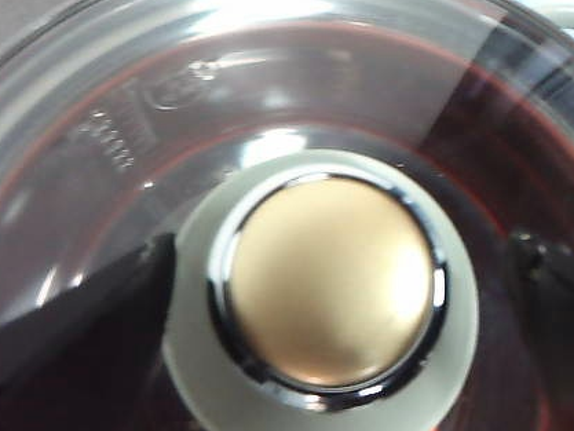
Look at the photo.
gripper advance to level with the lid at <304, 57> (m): 0.101
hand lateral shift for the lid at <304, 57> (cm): left: 1.3
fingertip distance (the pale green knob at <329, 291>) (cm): 1.8
